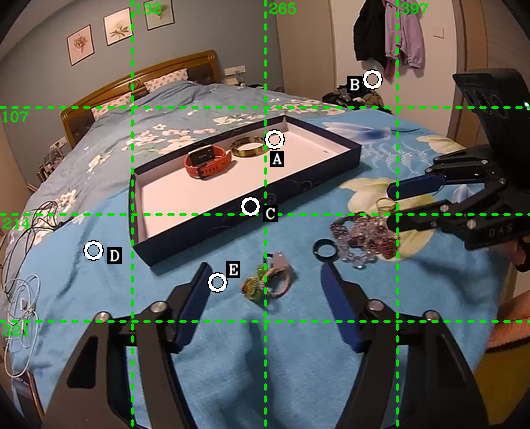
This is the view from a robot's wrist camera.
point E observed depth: 6.5 in
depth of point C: 8.1 in
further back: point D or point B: Point B
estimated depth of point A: 14.1 in
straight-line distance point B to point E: 75.6 in
